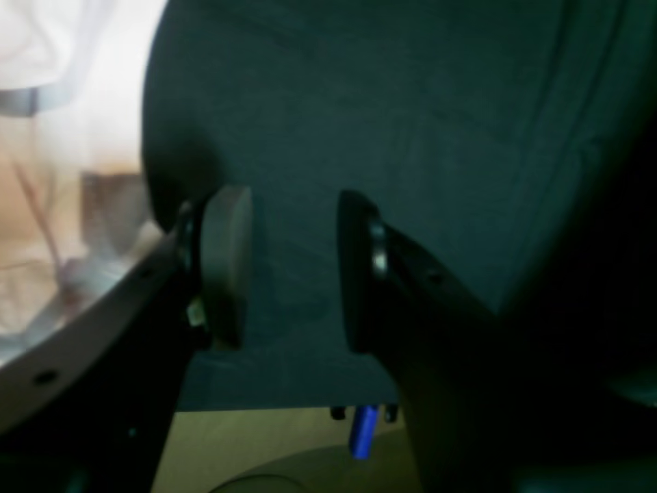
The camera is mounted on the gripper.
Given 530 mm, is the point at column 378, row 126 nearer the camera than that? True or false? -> True.
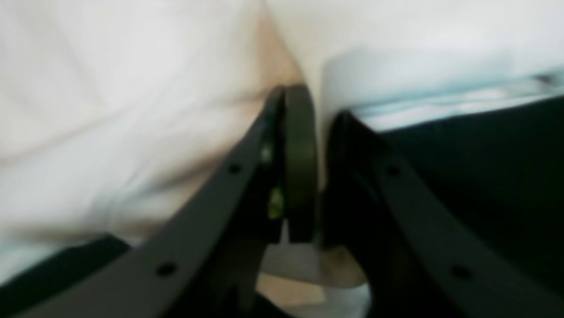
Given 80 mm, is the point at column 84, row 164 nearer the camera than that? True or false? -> False.
